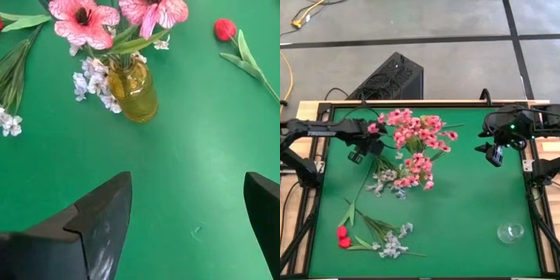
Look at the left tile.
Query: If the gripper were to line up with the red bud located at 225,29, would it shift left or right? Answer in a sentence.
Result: Compared with the jaws, the red bud located at 225,29 is off to the right.
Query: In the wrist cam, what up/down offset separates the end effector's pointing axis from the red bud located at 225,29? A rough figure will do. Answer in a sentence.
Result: In the tool frame, the up-or-down offset from the tool line to the red bud located at 225,29 is 0.09 m up.
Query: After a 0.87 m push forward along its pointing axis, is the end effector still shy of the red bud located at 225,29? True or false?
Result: false
